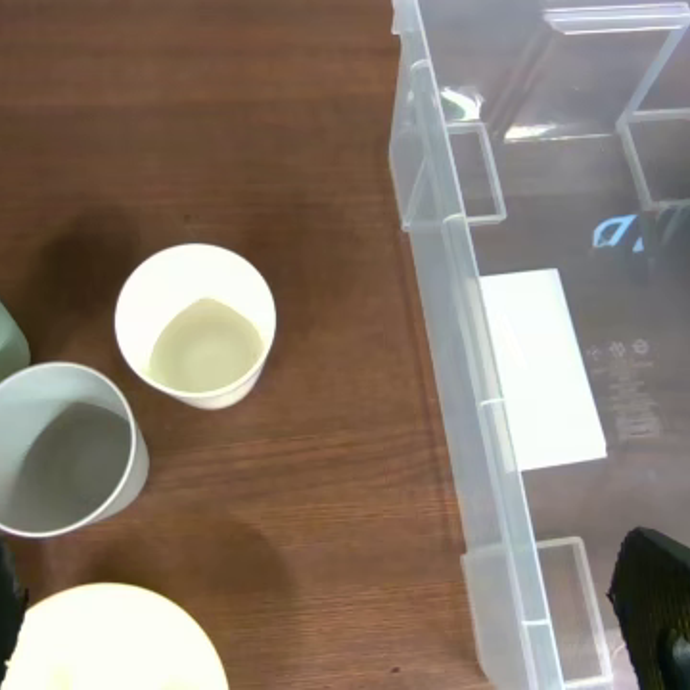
Prompt: Would it be false to say the grey cup at (54, 451) is to the left of the small cream round cup at (196, 328) from the camera's view? Return JSON.
Response: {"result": "no"}

Prompt: If the camera had to face the small cream round cup at (196, 328) squarely, which way would it rotate, left or right? Return JSON.
Response: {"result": "left"}

Prompt: Where should a robot be, right or left of the grey cup at (54, 451), to push it away from the side edge of the picture it's nearest? Return JSON.
Response: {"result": "left"}

Prompt: If the image is read out row by row starting from the top, is the small cream round cup at (196, 328) reached after the grey cup at (54, 451)? Return JSON.
Response: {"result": "no"}

